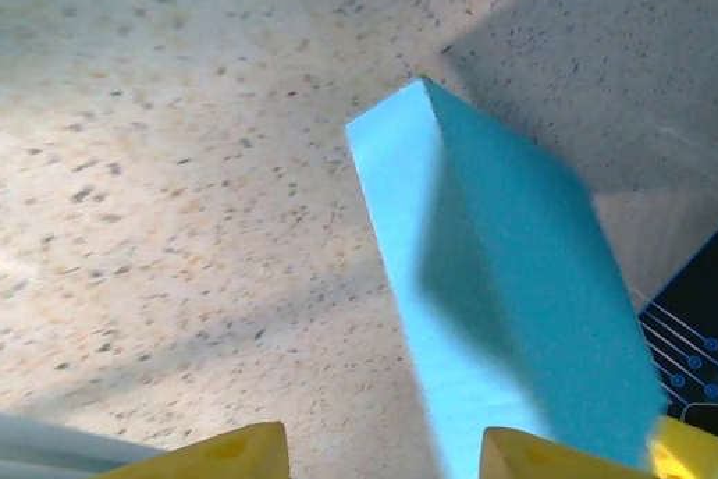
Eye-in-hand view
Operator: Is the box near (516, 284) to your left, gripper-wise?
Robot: No
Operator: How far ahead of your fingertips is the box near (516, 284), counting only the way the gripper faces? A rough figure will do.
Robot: 7 cm
